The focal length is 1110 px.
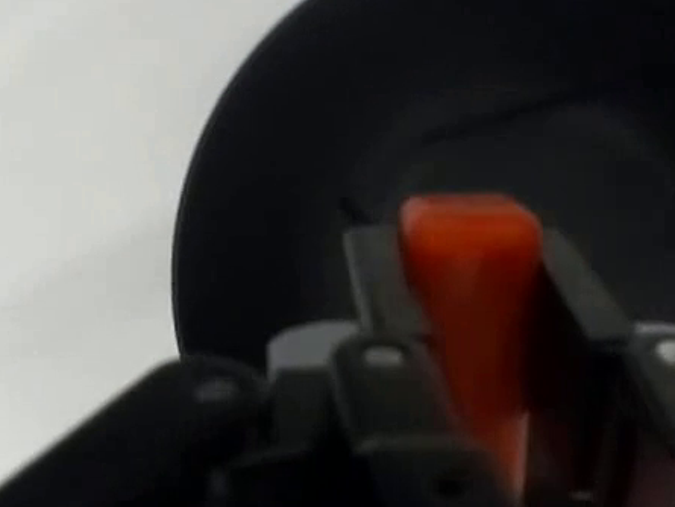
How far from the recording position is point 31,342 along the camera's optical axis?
1.393 ft

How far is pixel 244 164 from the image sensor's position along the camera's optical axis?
0.352m

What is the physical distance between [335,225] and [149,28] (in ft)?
0.354

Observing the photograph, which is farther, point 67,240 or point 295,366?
point 67,240

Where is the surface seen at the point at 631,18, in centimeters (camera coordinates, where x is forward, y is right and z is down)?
(31.7, 8.2, -6.5)

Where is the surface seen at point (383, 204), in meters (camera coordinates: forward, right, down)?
(0.365, 0.014, -0.016)

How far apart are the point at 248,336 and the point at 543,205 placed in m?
0.103

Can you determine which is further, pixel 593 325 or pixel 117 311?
pixel 117 311

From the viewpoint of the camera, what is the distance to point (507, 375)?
157 millimetres

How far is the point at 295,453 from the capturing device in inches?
4.69

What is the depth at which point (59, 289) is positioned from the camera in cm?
42.0

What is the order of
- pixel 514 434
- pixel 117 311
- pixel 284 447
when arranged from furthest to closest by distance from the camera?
pixel 117 311
pixel 514 434
pixel 284 447

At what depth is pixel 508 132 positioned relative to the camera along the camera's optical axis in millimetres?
350

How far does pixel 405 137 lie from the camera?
36.2 centimetres

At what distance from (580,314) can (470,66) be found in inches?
8.52

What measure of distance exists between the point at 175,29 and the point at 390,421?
0.316 meters

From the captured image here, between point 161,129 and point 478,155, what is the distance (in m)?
0.121

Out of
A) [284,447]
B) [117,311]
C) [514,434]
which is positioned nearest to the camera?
[284,447]

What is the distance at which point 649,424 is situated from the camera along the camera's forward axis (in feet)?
0.380

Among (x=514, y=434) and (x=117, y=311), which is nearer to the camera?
(x=514, y=434)

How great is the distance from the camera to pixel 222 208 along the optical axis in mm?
351

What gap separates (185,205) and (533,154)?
0.109 meters

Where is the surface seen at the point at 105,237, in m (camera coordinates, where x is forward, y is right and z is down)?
(0.413, -0.087, -0.006)
